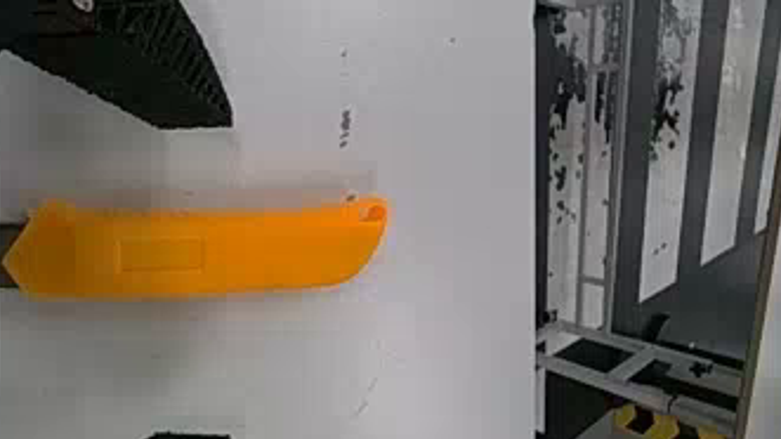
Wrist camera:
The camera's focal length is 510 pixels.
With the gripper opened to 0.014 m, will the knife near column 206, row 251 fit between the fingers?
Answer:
No
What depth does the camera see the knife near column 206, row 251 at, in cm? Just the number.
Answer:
17.0
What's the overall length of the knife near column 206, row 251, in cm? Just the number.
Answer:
12.2
